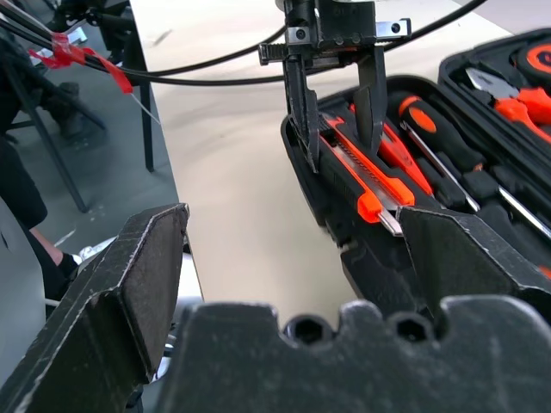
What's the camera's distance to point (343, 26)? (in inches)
about 7.5 in
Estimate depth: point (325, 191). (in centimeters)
about 23.6 cm
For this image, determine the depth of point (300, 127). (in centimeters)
about 22.2 cm
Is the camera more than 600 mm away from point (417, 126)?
no
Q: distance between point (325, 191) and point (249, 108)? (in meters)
about 0.149 m
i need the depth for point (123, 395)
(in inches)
about 2.5 in
